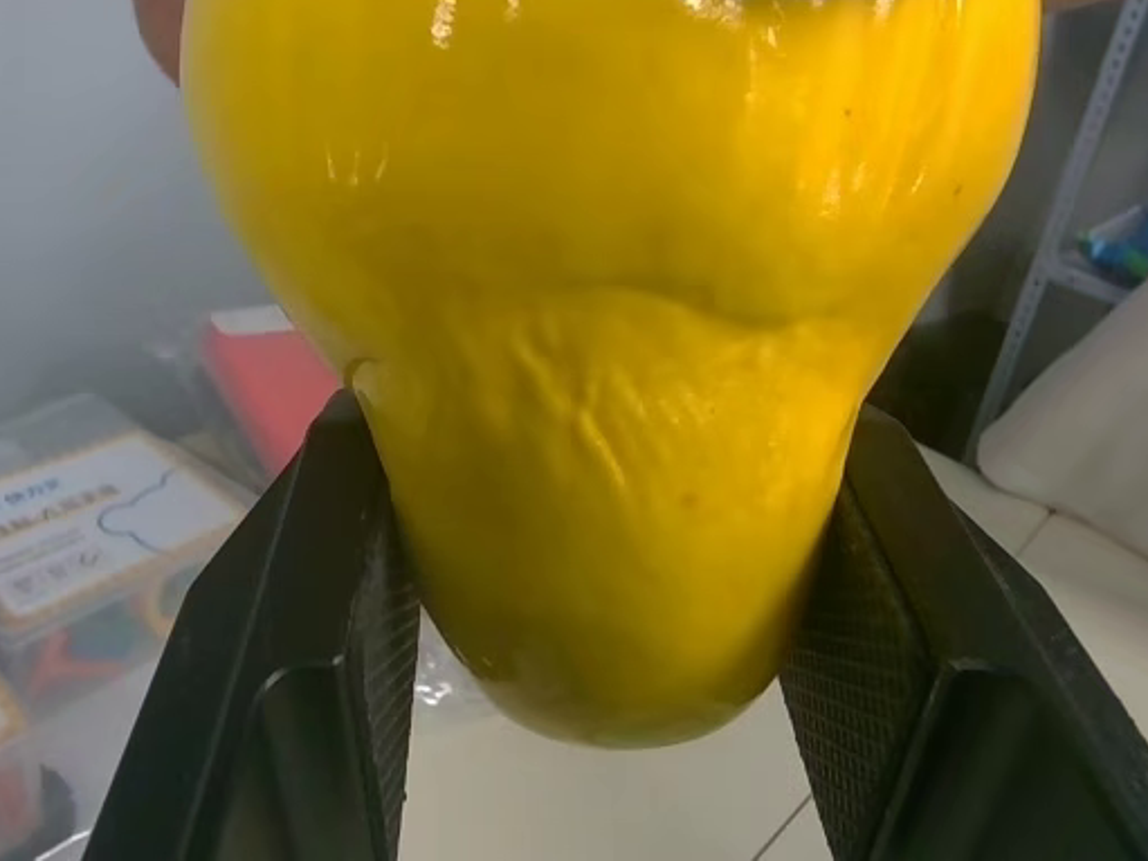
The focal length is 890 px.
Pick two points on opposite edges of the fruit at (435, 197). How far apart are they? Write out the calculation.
Real span ≈ 5.4 cm
Endpoints: (189, 111), (889, 356)
Span in pixels = sqrt((889 - 189)^2 + (356 - 111)^2) = 742 px
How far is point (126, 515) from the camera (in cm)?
41.1
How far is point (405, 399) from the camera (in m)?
0.07
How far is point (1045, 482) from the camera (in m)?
0.65
